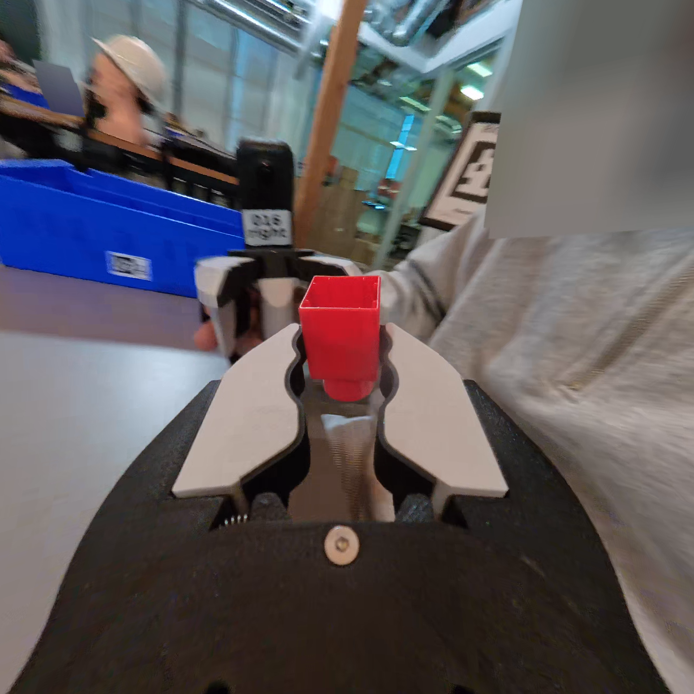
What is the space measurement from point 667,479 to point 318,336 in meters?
0.201

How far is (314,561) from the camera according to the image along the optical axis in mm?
48

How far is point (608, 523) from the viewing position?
0.184 meters

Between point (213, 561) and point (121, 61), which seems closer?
point (213, 561)

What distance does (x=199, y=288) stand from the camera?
139 millimetres

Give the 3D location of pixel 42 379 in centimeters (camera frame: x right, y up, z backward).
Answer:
(-23.6, -2.5, -22.6)

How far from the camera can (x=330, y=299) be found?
0.135 metres

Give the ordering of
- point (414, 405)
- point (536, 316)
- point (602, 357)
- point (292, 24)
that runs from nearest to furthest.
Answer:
point (414, 405)
point (602, 357)
point (536, 316)
point (292, 24)

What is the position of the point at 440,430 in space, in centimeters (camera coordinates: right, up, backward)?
(2.4, -2.2, -7.5)

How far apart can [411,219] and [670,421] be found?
16.015 feet

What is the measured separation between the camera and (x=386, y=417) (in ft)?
0.260

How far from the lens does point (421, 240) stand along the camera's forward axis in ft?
10.159

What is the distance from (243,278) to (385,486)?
0.143 metres

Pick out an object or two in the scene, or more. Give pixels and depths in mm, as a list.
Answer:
- blue bin [94,225]: 335 mm
- grey table [75,413]: 211 mm

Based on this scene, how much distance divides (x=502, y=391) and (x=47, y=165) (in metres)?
0.645

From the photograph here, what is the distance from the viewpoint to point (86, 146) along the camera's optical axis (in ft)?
6.222

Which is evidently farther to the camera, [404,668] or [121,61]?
[121,61]

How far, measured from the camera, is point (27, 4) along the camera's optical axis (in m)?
3.525
